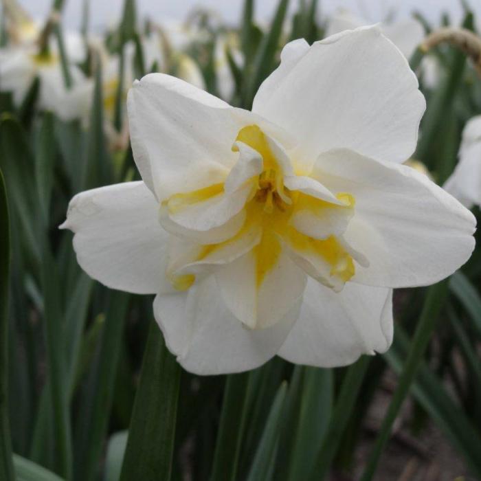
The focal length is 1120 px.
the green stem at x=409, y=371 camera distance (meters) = 0.329
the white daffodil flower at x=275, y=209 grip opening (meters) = 0.076
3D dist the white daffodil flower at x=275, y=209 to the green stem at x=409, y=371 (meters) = 0.100
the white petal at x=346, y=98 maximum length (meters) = 0.037
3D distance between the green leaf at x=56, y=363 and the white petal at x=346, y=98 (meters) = 0.140
